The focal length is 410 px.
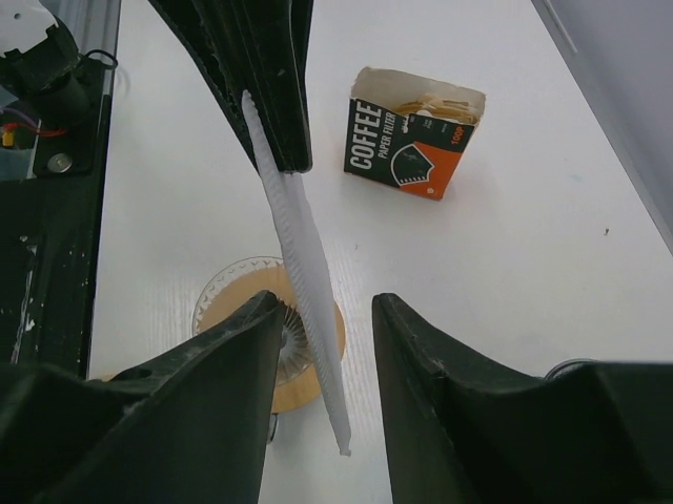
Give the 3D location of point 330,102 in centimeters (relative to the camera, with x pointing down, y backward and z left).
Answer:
(-21.2, -59.5, 0.5)

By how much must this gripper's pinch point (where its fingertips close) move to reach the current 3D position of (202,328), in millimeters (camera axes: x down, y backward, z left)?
(45, -182, 103)

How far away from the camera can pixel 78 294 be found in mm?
455

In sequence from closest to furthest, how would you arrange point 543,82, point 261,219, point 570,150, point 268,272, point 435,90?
point 268,272 < point 435,90 < point 261,219 < point 570,150 < point 543,82

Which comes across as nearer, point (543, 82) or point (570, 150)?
point (570, 150)

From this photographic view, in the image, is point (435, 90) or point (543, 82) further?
point (543, 82)

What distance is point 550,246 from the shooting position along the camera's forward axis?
511mm

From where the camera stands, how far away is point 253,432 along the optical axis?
3.78 inches

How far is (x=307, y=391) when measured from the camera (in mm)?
323

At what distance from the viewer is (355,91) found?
1.406 feet

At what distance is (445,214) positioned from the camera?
52.2 centimetres

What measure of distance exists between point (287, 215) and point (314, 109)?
0.514 m

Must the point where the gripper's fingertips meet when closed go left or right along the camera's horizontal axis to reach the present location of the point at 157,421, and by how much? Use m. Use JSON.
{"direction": "left", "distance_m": 0.019}

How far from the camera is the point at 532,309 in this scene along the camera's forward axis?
0.474 m

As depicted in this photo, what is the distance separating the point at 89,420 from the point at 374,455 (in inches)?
16.26

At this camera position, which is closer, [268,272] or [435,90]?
[268,272]

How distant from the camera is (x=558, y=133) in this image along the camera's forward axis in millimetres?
590

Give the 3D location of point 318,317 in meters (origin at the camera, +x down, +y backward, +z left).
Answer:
(0.019, -0.115, 0.004)

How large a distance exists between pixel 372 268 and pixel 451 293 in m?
0.095

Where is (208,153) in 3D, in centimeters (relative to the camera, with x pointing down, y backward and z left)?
(-12.6, -54.5, 16.6)

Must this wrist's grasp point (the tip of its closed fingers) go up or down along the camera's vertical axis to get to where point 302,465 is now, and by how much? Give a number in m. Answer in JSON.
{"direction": "down", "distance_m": 0.190}

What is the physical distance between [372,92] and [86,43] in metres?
0.479

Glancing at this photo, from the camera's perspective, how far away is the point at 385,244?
0.500 m

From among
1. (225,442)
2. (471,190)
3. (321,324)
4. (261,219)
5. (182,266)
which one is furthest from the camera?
(471,190)

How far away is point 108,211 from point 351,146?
0.306 metres

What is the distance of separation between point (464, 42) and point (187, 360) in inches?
28.54

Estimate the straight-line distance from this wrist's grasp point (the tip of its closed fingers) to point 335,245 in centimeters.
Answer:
34.8
